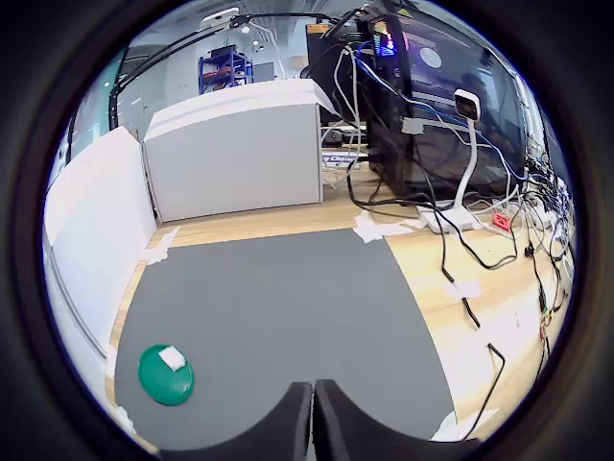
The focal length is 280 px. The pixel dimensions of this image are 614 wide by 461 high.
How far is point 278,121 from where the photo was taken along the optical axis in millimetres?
403

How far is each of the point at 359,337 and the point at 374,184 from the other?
0.379m

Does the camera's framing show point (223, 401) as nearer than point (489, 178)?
Yes

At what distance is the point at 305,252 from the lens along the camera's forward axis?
15.19 inches

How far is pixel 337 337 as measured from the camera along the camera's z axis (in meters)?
0.260

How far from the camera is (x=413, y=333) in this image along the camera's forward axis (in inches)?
9.83

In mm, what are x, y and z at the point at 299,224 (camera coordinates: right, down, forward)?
(-16, -23, 447)

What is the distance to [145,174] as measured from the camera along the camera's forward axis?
1.366ft

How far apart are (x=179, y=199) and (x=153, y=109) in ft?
13.832

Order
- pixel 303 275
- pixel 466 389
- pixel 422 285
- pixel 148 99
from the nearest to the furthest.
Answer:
pixel 466 389 → pixel 422 285 → pixel 303 275 → pixel 148 99

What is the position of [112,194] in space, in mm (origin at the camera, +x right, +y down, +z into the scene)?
(-318, -71, 299)

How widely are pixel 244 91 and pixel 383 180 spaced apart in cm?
34.4

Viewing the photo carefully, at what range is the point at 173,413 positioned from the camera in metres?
0.163

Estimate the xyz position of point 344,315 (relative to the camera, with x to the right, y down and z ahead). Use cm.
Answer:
(3.8, 8.4, 28.5)

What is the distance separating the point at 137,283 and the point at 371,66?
1.995 ft

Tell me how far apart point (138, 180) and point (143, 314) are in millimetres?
257

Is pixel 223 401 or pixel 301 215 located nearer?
pixel 223 401

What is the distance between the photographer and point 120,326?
0.260 metres

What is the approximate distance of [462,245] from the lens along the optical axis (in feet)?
1.193

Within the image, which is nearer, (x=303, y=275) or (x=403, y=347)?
(x=403, y=347)

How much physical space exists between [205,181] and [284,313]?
0.970 feet

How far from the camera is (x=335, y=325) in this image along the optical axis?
0.899 feet

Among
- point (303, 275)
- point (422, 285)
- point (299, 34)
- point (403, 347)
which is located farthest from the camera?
point (299, 34)
